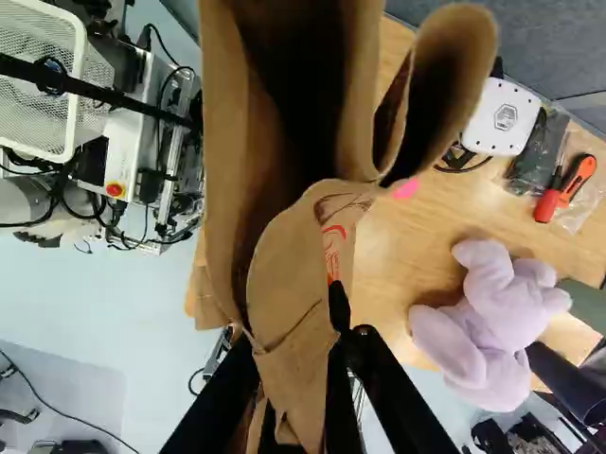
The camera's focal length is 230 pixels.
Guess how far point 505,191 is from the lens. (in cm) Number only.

43.0

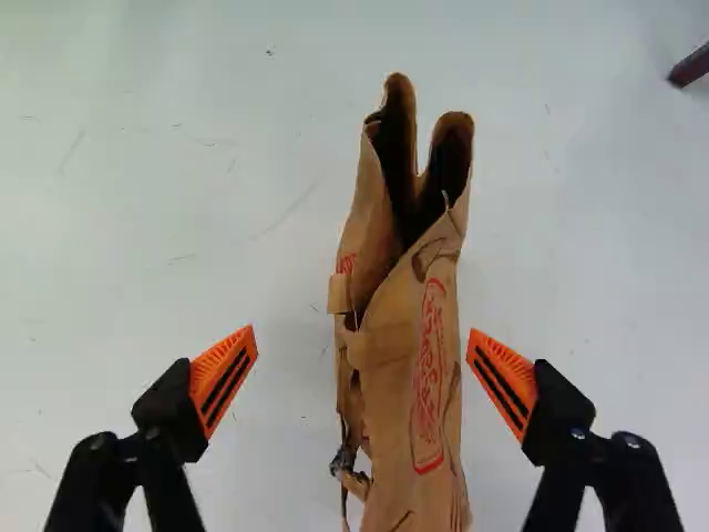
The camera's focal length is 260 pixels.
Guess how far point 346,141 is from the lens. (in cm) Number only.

43.8

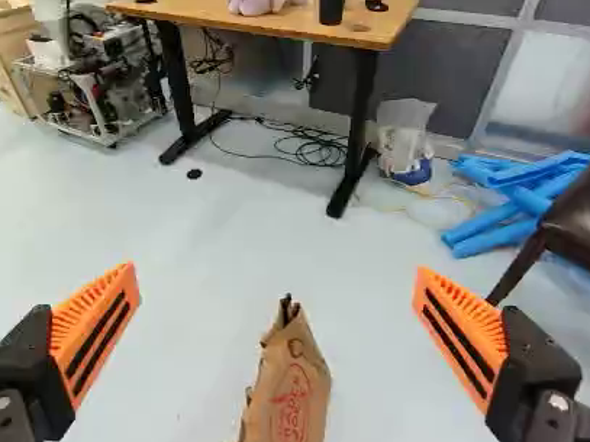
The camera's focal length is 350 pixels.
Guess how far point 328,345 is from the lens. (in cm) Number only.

104.2

